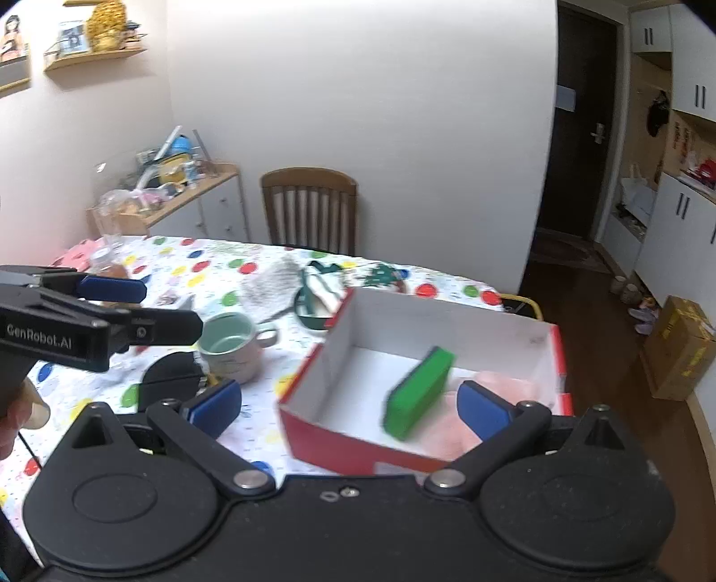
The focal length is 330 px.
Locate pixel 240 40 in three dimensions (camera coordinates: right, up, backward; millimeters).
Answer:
(-449, 1083, -988)

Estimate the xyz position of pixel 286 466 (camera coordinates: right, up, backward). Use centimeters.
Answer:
(-7.3, -18.2, -34.1)

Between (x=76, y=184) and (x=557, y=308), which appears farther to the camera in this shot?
(x=557, y=308)

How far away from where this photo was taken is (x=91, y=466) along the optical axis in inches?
1.84

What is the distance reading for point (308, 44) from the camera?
38.23 inches

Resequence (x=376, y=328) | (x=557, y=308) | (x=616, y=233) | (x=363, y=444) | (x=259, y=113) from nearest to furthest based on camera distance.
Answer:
1. (x=363, y=444)
2. (x=376, y=328)
3. (x=259, y=113)
4. (x=557, y=308)
5. (x=616, y=233)

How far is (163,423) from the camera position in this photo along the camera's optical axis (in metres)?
0.07

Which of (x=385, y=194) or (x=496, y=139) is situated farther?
(x=385, y=194)

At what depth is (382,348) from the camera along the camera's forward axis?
482mm

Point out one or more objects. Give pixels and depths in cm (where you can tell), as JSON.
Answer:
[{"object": "green mug", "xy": [228, 347]}, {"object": "box", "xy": [443, 314], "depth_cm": 41.6}]

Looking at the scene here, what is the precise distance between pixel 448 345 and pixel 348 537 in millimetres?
420

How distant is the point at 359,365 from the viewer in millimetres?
469

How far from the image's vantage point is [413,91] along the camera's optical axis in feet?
3.32

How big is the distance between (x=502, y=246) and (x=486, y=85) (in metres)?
0.66

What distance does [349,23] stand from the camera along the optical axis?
0.90 m

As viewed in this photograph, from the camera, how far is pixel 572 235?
8.336ft

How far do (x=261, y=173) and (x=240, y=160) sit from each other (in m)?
0.12

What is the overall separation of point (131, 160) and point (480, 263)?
151.9cm
